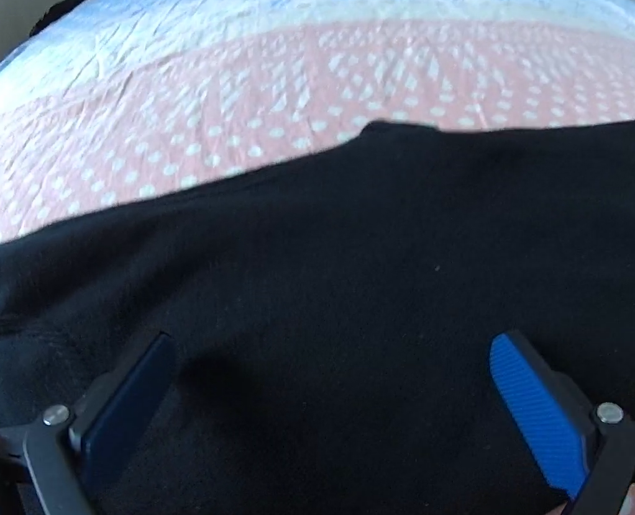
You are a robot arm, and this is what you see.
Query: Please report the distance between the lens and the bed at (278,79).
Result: 252 mm
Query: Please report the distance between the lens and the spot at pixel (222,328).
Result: 126 mm
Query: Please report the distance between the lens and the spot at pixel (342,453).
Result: 99 mm
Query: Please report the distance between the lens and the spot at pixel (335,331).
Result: 122 mm
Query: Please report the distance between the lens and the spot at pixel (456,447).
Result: 96 mm
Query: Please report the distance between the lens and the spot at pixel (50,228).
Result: 146 mm
